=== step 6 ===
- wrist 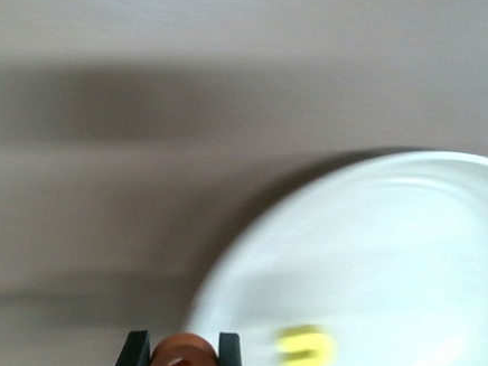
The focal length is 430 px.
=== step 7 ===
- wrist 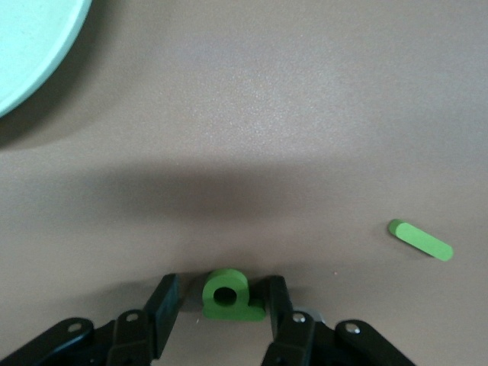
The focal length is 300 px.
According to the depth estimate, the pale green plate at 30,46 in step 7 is 13.1 centimeters from the camera.
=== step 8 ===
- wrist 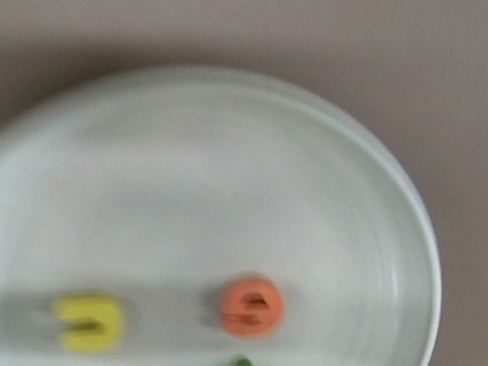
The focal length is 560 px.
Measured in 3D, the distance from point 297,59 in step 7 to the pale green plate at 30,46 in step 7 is 12.2 centimeters.
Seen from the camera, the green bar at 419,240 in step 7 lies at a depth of 14.6 centimeters.
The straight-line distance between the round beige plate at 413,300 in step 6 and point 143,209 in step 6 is 14.4 centimeters.
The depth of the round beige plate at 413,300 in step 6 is 22.4 centimeters.
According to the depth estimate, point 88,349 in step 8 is 21.7 centimeters from the camera.
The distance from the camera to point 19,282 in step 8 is 21.0 centimeters.
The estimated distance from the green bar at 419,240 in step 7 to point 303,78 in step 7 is 9.8 centimeters.
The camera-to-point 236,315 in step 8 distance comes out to 22.4 centimeters.
